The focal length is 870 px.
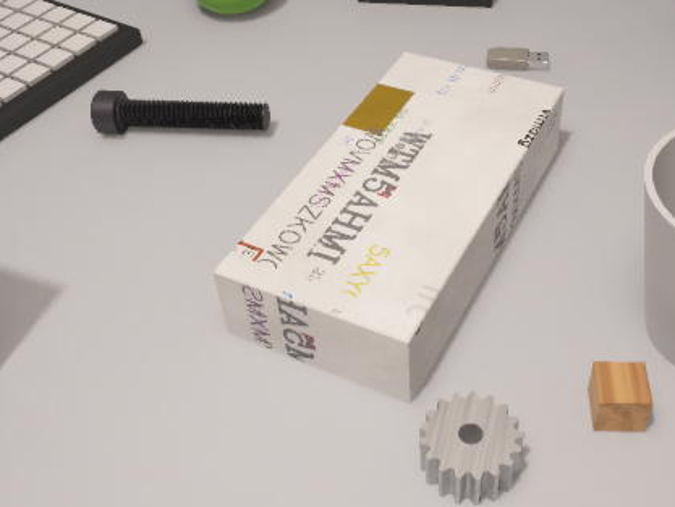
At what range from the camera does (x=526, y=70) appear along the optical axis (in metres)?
0.524

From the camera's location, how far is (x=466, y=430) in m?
0.332

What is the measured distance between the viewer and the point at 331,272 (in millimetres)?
360

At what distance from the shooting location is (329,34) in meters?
0.571

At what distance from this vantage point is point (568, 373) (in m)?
0.363

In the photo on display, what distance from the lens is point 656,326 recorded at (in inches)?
14.10

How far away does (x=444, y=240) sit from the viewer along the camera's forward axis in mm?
368
